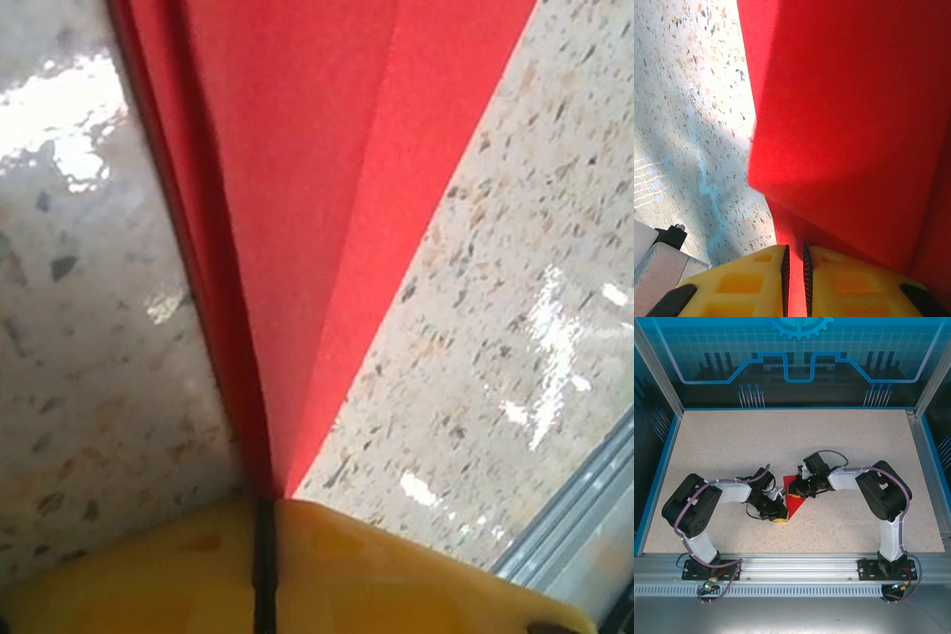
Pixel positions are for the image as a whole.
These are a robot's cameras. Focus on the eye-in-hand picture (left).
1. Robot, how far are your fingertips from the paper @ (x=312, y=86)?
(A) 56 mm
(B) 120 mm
A
